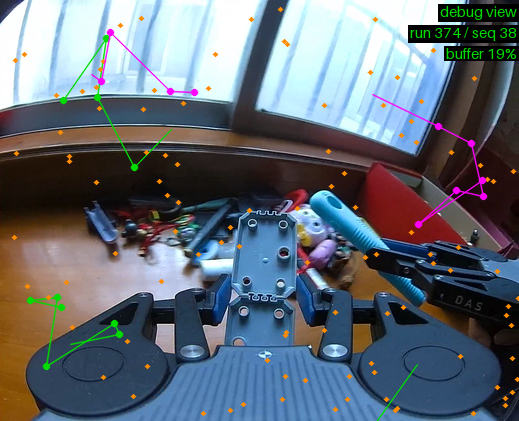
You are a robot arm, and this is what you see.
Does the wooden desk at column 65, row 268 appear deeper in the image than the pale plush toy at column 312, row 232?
nope
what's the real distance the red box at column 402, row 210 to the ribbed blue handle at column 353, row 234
328 millimetres
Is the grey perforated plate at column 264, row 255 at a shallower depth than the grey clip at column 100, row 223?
yep
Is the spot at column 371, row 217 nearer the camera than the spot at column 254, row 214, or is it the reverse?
the spot at column 254, row 214
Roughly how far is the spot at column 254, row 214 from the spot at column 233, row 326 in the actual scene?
78 millimetres
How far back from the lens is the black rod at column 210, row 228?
323 millimetres
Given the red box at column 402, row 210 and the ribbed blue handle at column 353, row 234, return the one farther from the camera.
the red box
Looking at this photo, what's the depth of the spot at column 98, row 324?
64 millimetres
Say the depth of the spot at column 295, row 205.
390 millimetres
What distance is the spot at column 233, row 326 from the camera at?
137 millimetres
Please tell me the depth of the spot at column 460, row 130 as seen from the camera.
619 millimetres
